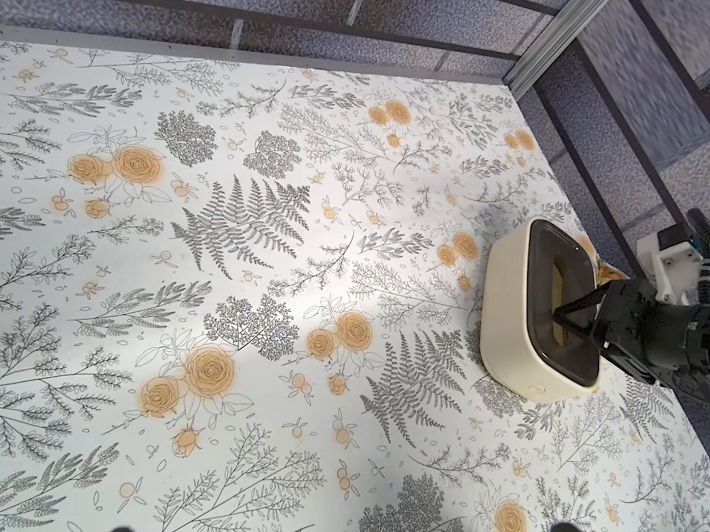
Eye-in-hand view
depth to the spot at pixel (427, 426) (centimetres) ... 41
more distant: the spot at pixel (390, 327) or the spot at pixel (497, 247) ... spot at pixel (497, 247)
shallower of the spot at pixel (287, 23) and the spot at pixel (618, 522) ... spot at pixel (618, 522)
3D dist the spot at pixel (427, 426) to the spot at pixel (142, 179) (centimetres) ... 35
the spot at pixel (287, 23) distance from the spot at pixel (136, 196) (centimetres) ... 31
the spot at pixel (142, 179) depth estimate (centimetres) ... 39
the spot at pixel (136, 196) distance from viewpoint (centimetres) ... 38
